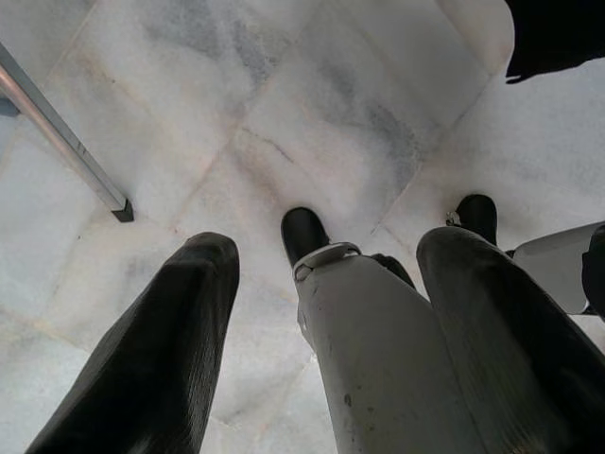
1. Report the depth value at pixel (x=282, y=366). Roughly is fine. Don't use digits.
Twenty-six inches.
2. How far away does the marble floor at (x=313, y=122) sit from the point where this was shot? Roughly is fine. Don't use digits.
Twenty-four inches.
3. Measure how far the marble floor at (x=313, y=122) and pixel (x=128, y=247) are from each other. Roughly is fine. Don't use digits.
Fourteen inches.
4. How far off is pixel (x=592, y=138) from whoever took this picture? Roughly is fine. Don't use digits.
Twenty-six inches.
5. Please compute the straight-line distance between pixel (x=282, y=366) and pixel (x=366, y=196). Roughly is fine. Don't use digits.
Thirteen inches.
